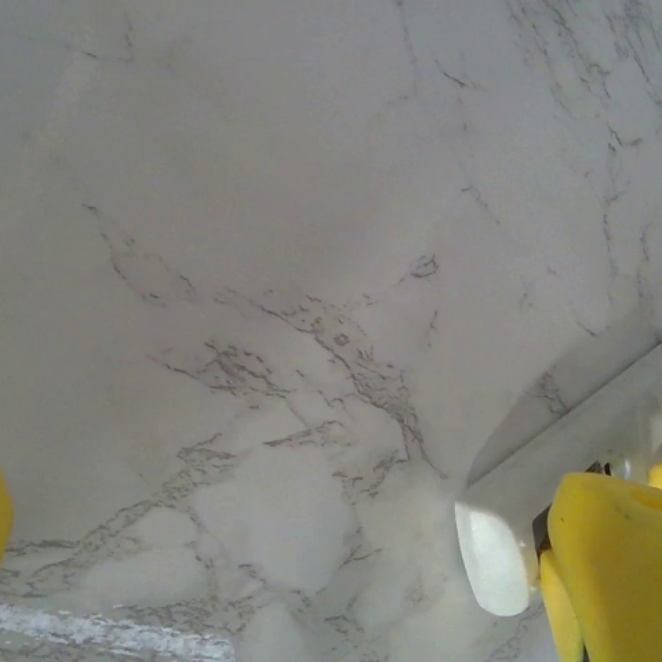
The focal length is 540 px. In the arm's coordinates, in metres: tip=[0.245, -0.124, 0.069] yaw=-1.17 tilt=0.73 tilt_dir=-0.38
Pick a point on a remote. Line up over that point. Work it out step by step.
Remote: pixel (493, 559)
Spot straight below the gripper: (163, 432)
Offset right in the picture ≈ 0.115 m
Offset up in the picture ≈ -0.054 m
Picture right, in the arm's axes = (cos(yaw), sin(yaw)) = (cos(-1.17), sin(-1.17)) = (0.390, -0.921)
Picture up, in the arm's axes = (-sin(yaw), cos(yaw)) = (0.921, 0.390)
Move = offset right × picture right + offset up × picture up = 0.115 × (0.390, -0.921) + (-0.054) × (0.921, 0.390) = (-0.005, -0.127) m
Target = tip + move = (0.245, -0.124) + (-0.005, -0.127) = (0.240, -0.251) m
Length of the move = √((-0.005)² + (-0.127)²) = 0.127 m
Lined up before moving (within 0.02 m)? 0.127 ≥ 0.02, so no
